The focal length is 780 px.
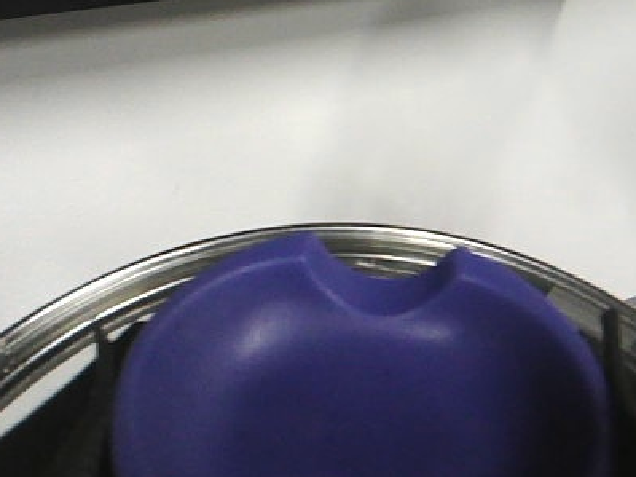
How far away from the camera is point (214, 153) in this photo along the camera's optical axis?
420 mm

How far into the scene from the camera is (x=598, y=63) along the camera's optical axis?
1.665 ft

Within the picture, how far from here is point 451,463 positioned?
0.089 m

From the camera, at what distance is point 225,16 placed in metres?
0.389

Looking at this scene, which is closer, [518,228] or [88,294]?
[88,294]

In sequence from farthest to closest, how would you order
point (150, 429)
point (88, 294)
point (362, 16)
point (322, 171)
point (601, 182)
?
1. point (601, 182)
2. point (322, 171)
3. point (362, 16)
4. point (88, 294)
5. point (150, 429)

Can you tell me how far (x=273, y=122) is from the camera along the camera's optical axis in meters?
0.428

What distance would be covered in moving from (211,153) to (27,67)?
0.101 meters

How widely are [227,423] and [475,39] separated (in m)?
0.409

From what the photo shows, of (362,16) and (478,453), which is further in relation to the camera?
(362,16)

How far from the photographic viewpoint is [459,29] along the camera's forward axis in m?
0.452

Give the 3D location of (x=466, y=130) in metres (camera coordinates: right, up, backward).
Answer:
(0.094, 0.068, -0.487)

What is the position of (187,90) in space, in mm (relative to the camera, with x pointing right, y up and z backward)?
(-67, 76, -398)

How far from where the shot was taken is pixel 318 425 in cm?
9.2

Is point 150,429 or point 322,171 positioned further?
point 322,171

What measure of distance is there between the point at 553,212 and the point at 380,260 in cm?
40.3

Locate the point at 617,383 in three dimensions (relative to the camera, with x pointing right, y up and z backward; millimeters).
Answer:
(34, -16, -89)

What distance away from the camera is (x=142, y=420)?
0.281 feet

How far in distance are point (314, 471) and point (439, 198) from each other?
424 millimetres

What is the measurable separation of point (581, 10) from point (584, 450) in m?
0.453

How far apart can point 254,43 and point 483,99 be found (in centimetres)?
16.0

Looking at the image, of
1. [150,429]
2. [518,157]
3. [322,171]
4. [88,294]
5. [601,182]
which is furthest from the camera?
[601,182]

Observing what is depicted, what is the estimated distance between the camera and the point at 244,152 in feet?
1.404
